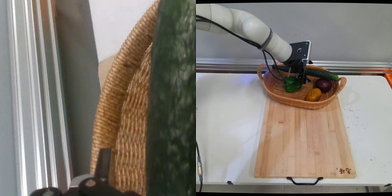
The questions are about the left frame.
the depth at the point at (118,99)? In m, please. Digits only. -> 0.272
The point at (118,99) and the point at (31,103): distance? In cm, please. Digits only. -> 18.3
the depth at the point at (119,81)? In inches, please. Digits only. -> 10.6
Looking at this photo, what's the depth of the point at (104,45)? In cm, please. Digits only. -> 35.1
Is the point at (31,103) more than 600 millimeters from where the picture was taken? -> no
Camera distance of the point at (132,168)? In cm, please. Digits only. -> 27.0
